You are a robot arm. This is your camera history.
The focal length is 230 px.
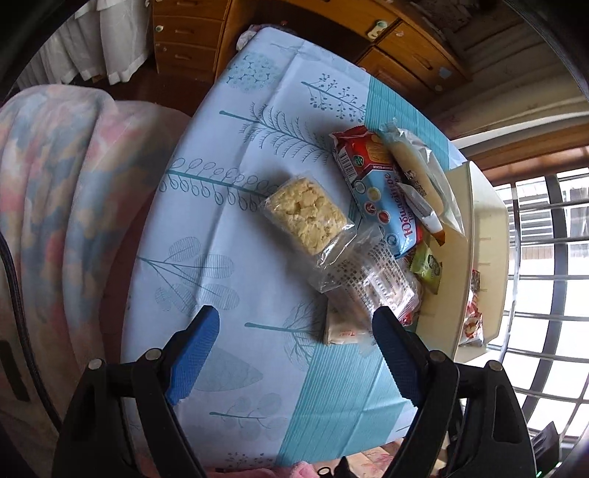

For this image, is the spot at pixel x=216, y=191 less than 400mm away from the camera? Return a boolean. True
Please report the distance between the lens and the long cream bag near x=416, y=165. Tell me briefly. That's 217mm.
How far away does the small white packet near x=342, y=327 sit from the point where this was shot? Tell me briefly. 244mm or so.
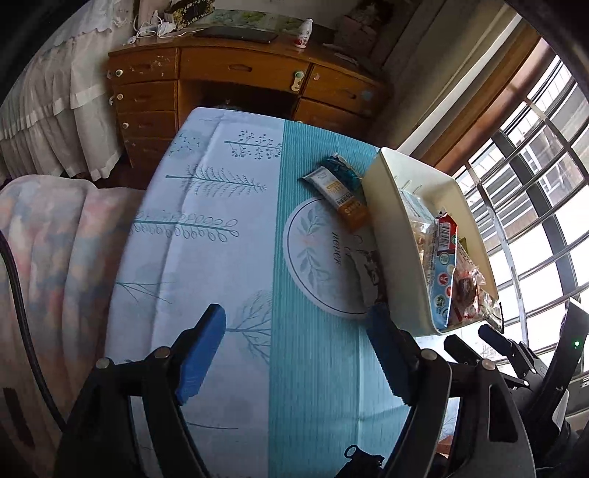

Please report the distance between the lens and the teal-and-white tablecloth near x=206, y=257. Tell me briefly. It's roughly 275mm from the lens.
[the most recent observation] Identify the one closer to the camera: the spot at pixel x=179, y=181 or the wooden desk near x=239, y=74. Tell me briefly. It looks like the spot at pixel x=179, y=181 is nearer.
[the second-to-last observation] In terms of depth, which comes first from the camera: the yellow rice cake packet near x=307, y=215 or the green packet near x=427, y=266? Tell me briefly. The yellow rice cake packet is nearer.
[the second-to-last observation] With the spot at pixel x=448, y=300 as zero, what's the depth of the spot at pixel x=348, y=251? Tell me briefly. -36mm.
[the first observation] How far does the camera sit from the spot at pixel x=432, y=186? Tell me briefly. Roughly 219mm from the viewpoint.
